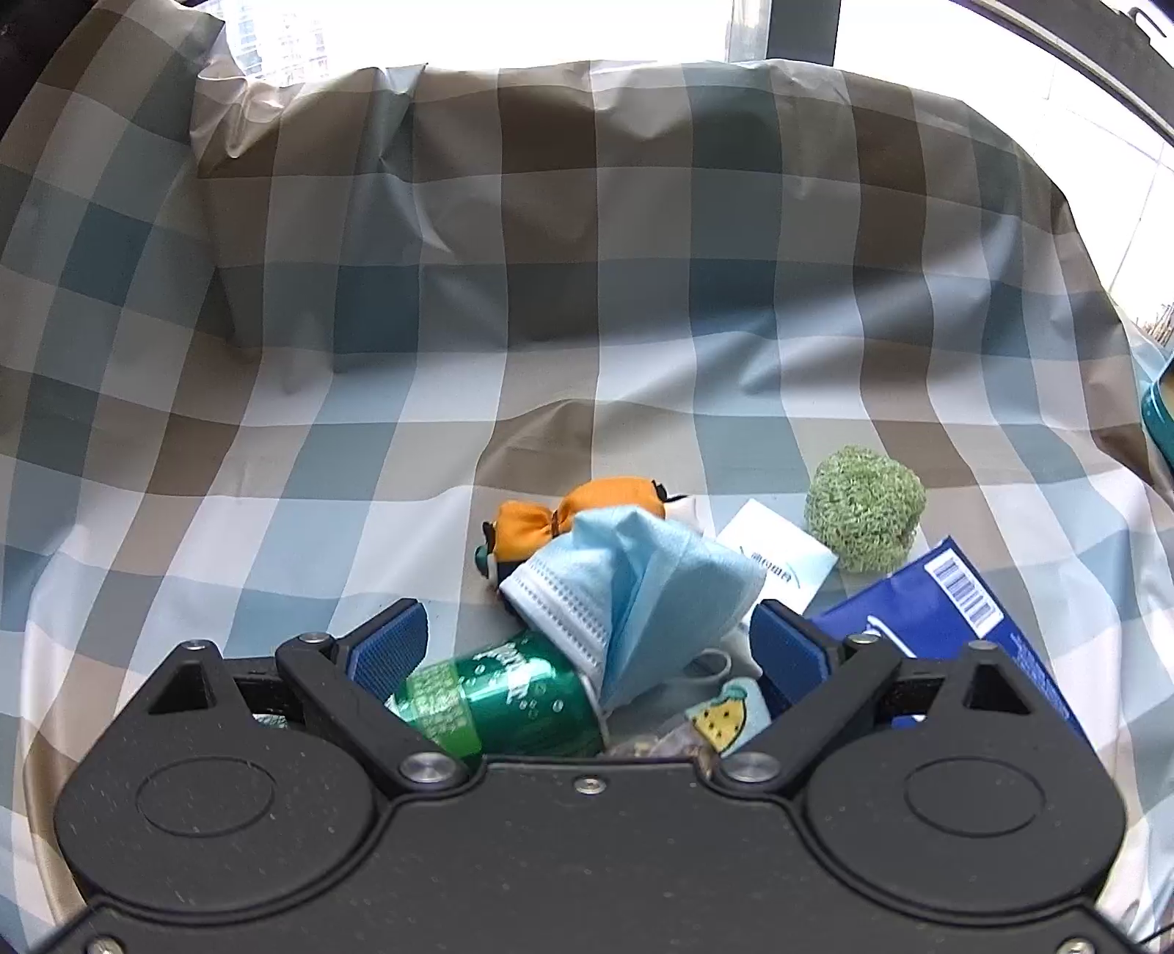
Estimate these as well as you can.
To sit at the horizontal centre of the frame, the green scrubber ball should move left.
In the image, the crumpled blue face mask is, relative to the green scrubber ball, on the left.
